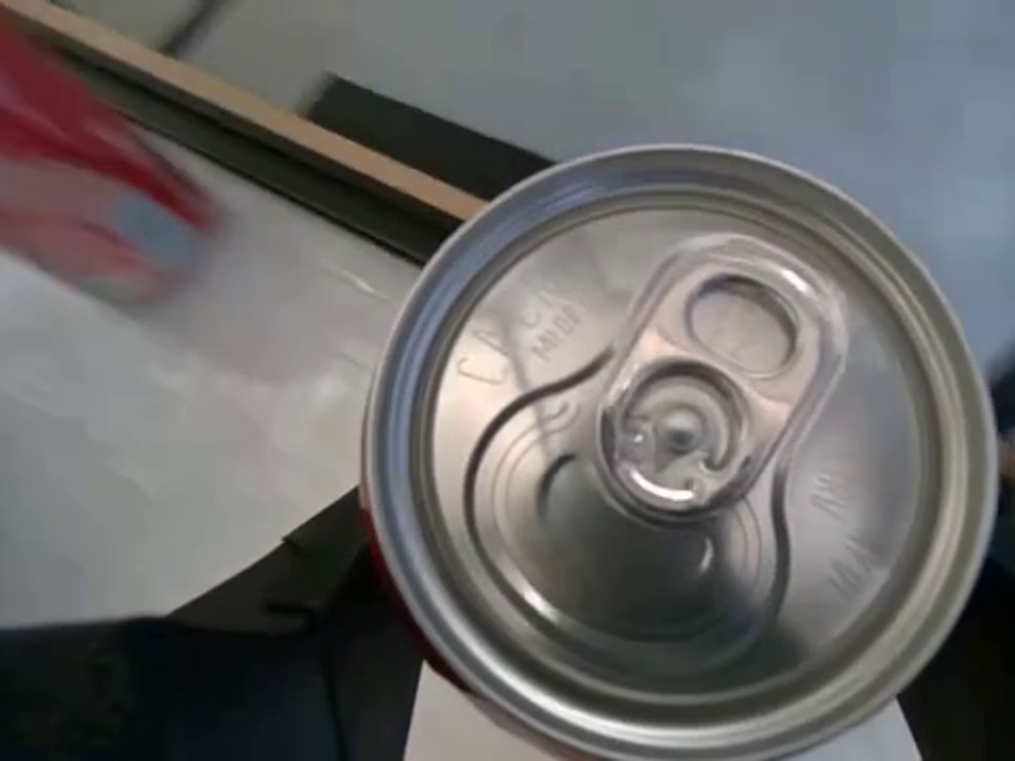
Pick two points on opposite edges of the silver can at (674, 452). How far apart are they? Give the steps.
Actual span ≈ 6.0 cm
Endpoints: (364, 452), (992, 452)
Span in pixels = 992 − 364 = 628 px
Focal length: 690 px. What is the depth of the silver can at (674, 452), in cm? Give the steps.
Depth = focal length × actual span ÷ span in pixels = 690 × 6.0 ÷ 628 = 6.6 cm
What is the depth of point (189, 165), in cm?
31.8
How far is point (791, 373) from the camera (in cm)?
6.6
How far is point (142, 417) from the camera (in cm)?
28.0
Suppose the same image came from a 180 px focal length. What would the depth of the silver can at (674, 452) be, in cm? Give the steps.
Depth = focal length × actual span ÷ span in pixels = 180 × 6.0 ÷ 628 = 1.7 cm
